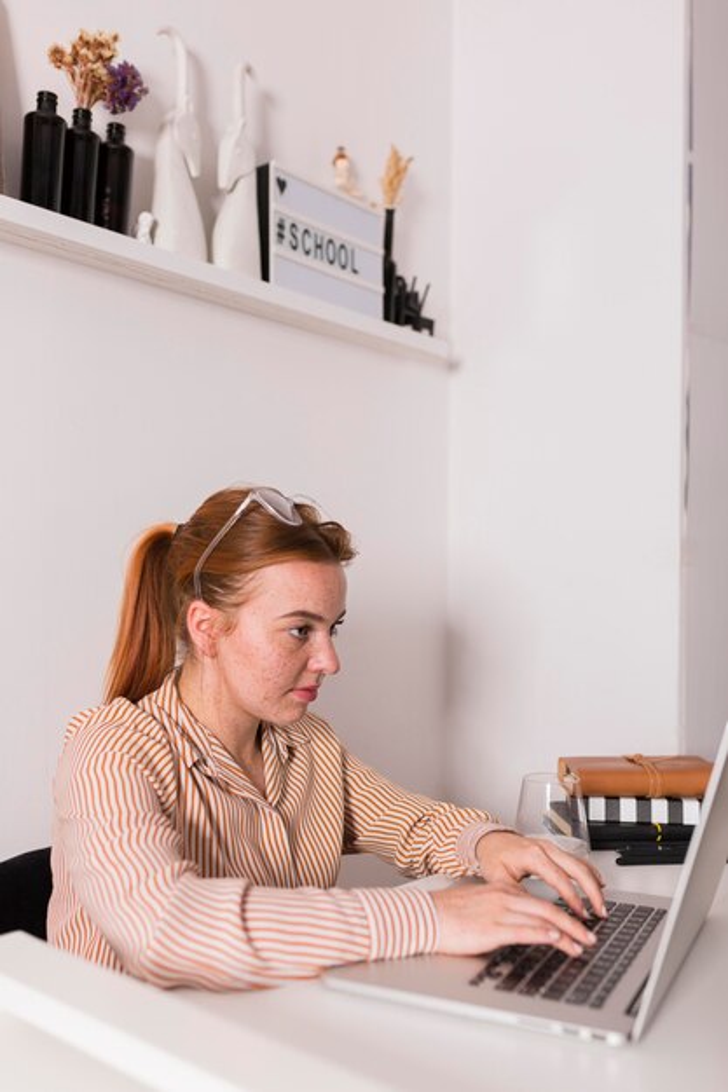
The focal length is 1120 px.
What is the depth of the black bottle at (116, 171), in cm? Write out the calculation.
Endpoints: (118, 121), (111, 231)
Physical span ≈ 18.0 cm
Apparent span = √((118 - 111)² + (231 - 121)²) = 110 px
Distance from the camera = focal length · physical span / apparent span = 1120 · 18.0 / 110 = 183.3 cm
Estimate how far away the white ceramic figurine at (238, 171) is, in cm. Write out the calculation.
Endpoints: (237, 67), (237, 274)
Physical span ≈ 37.9 cm
Apparent span = 274 - 67 = 207 px
Distance from the camera = focal length · physical span / apparent span = 1120 · 37.9 / 207 = 205.1 cm
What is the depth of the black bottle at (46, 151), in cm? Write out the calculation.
Endpoints: (46, 90), (40, 207)
Physical span ≈ 18.0 cm
Apparent span = √((46 - 40)² + (207 - 90)²) = 117 px
Distance from the camera = focal length · physical span / apparent span = 1120 · 18.0 / 117 = 172.3 cm
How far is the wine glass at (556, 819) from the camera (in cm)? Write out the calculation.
Endpoints: (524, 776), (587, 855)
Physical span ≈ 11.6 cm
Apparent span = √((587 - 524)² + (855 - 776)²) = 101 px
Distance from the camera = focal length · physical span / apparent span = 1120 · 11.6 / 101 = 128.6 cm
